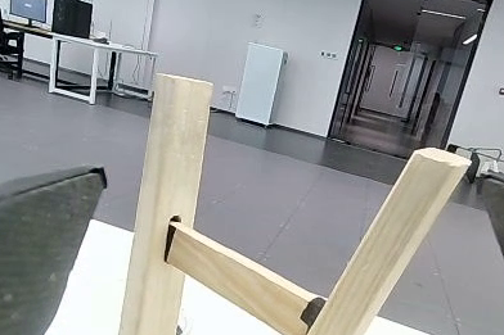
Question: Let's figure out how wide the wooden bar at (x=264, y=293) is. I need it in cm.
Answer: Approximately 2.7 cm

